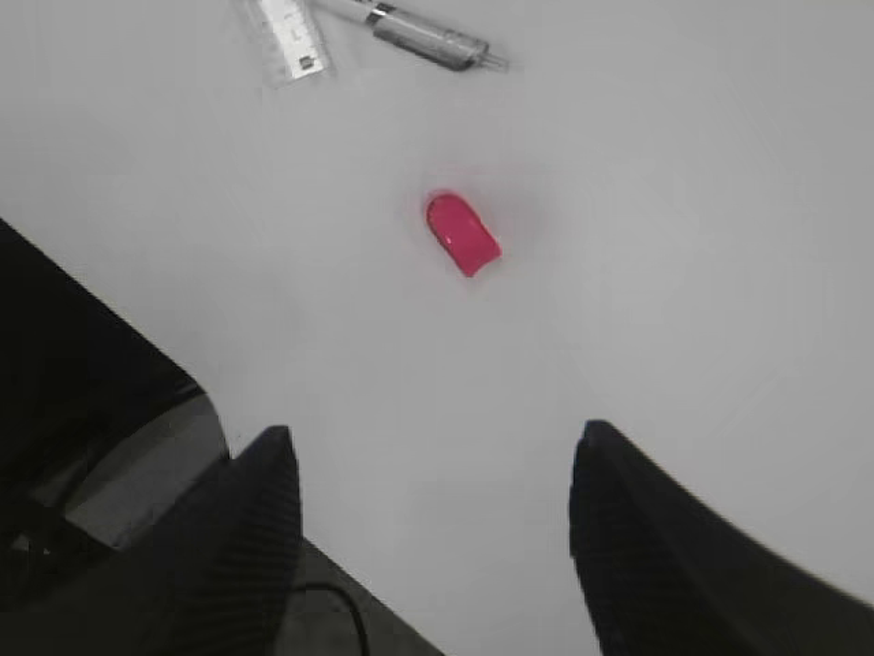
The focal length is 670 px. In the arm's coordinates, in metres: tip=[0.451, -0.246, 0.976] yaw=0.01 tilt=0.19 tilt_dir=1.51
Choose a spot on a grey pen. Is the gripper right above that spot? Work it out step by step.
Grey pen: at (430, 38)
Spot straight below the gripper: (419, 261)
Gap right in the image: about 0.006 m
Gap up in the image: about 0.095 m
Image right, in the arm's axes = (cos(yaw), sin(yaw)) = (cos(0.01), sin(0.01)) = (1.000, 0.010)
Image up, in the arm's axes = (-sin(yaw), cos(yaw)) = (-0.010, 1.000)
Move = gap right * image right + gap up * image up = 0.006 * (1.000, 0.010) + 0.095 * (-0.010, 1.000) = (0.005, 0.095) m
Goal = tip + move = (0.451, -0.246) + (0.005, 0.095) = (0.456, -0.151) m
Distance to move = sqrt(0.005^2 + 0.095^2) = 0.095 m
Lined up (within 0.02 m)? 0.095 >= 0.02, so no
